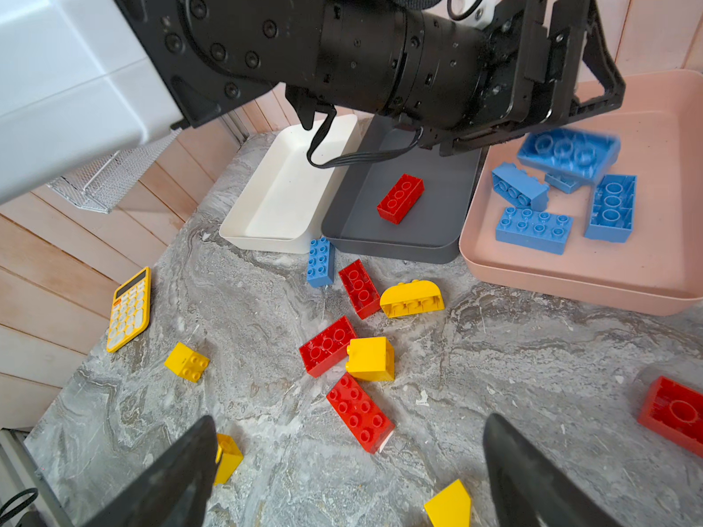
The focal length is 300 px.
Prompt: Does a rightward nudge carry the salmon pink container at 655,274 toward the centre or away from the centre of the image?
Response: away from the centre

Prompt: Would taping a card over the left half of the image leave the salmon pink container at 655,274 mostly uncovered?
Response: yes

